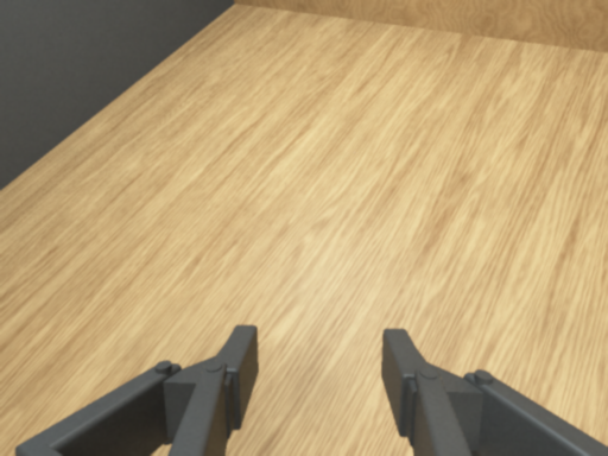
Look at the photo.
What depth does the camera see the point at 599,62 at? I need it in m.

Close to 0.345m.

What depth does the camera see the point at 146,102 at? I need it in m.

Close to 0.478m.

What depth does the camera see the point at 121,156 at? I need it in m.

Close to 0.420m.

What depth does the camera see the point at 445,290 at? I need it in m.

Close to 0.248m.

